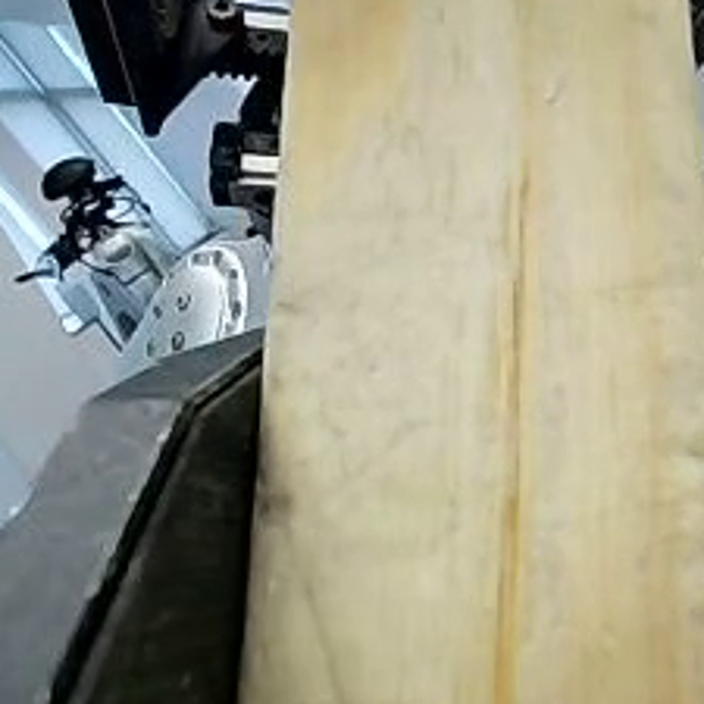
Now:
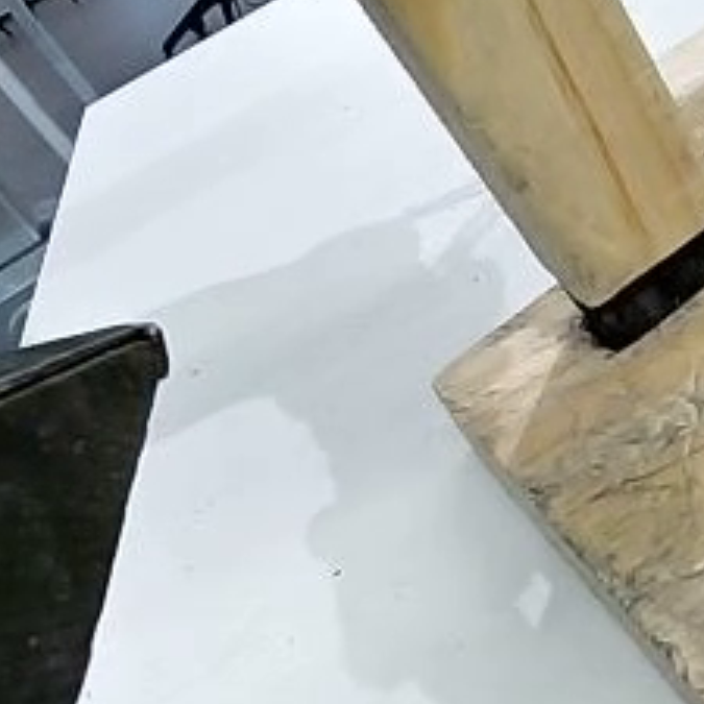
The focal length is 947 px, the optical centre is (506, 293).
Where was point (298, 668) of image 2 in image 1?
out of view
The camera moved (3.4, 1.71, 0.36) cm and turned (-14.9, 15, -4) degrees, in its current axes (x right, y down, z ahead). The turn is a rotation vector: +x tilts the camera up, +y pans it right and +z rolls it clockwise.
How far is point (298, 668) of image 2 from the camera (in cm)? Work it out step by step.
Match in image 1: out of view, so can't triangulate
Depth ~ 19.5 cm
